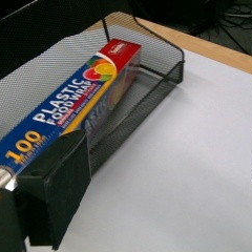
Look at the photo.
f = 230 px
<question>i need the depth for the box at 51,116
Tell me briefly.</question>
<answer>Close to 251 millimetres.</answer>
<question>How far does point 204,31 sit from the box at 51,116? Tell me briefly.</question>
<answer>1719 millimetres or so.</answer>
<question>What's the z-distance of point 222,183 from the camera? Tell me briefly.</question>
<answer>Estimated at 289 millimetres.</answer>
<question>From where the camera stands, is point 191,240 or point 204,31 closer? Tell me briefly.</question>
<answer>Closer: point 191,240</answer>
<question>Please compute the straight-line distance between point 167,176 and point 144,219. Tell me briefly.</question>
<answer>64 millimetres or so.</answer>
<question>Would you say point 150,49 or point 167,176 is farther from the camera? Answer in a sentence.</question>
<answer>Point 150,49, it's more distant.</answer>
